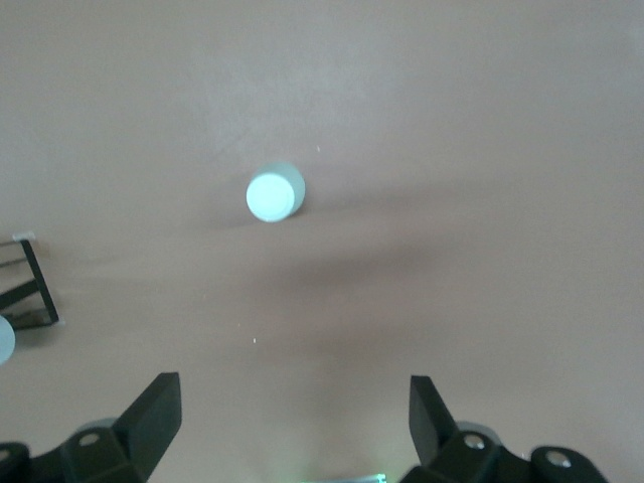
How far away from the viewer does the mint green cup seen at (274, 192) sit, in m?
0.451 m.
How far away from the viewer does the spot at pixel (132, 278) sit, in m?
0.564 m.
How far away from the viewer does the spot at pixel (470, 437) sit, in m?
0.106 m.
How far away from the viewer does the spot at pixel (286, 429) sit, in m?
0.635 m.
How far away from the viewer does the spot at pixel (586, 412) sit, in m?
0.634 m.
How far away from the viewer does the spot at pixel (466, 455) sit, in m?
0.099 m.
